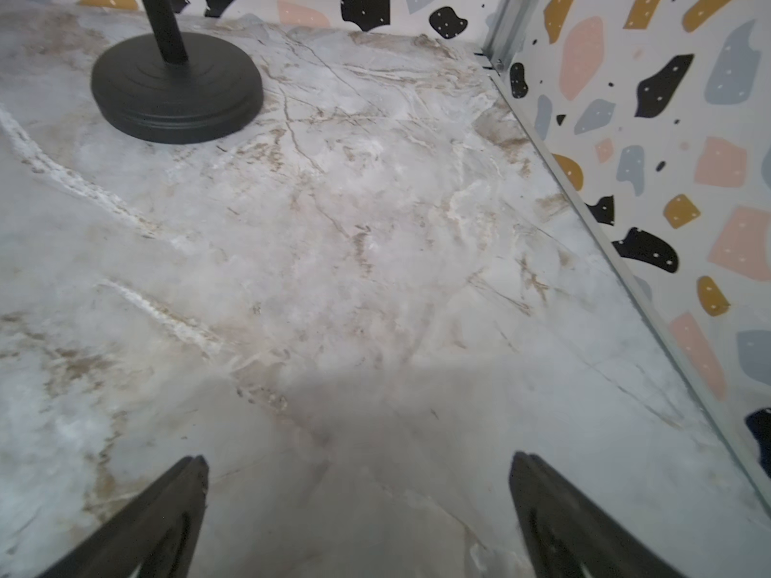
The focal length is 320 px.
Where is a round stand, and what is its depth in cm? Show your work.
Position in the image: (175, 84)
Opposite edges: (117, 44), (237, 131)
Size in pixels = sqrt((237 - 117)^2 + (131 - 44)^2) = 148 px
Real size: about 10.5 cm
Distance = focal length * real size / size in pixels = 320 * 10.5 / 148 = 22.7 cm
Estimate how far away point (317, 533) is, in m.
0.118
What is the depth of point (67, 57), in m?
0.239
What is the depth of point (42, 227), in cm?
16.6
